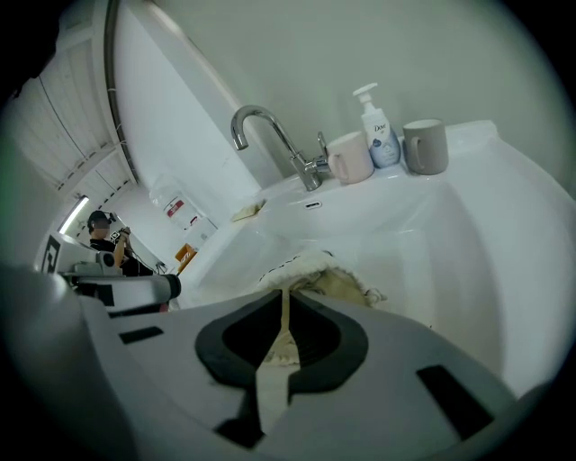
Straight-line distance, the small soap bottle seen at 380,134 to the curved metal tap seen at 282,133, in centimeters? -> About 21.7 cm.
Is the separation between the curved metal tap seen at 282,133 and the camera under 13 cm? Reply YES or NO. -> NO
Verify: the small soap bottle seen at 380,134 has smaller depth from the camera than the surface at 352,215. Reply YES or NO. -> YES
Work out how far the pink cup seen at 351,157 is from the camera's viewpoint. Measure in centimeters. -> Its depth is about 23.5 cm.
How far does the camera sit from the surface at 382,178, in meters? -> 0.233 m or so.
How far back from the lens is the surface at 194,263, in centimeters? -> 48.4 cm.
